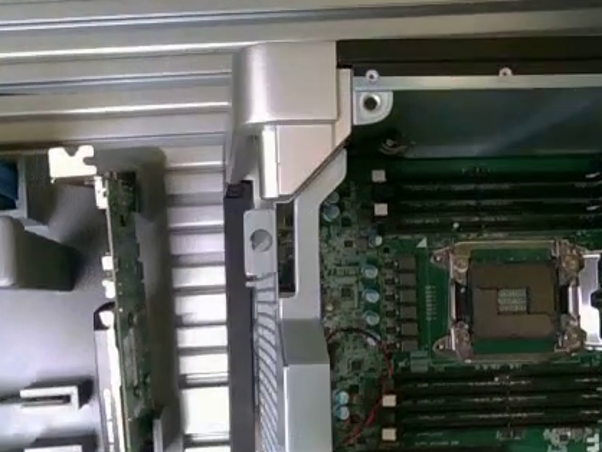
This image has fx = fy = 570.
### need width of the CPU socket at 519,294
a. 87mm
b. 181mm
c. 42mm
a.

### Please tell me the depth of the CPU socket at 519,294 as seen from the camera.
a. 357mm
b. 640mm
a.

